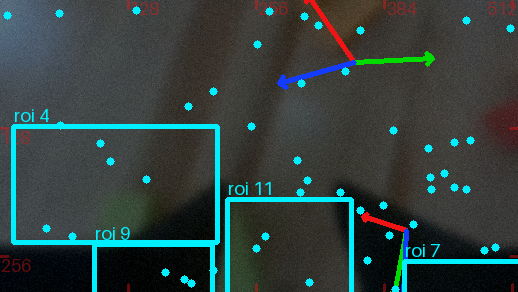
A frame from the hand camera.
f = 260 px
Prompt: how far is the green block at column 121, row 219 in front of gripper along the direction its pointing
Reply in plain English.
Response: 1.6 inches more.

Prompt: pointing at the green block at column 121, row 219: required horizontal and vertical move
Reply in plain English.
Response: Move the gripper 3.8 inches left and 1.6 inches down.

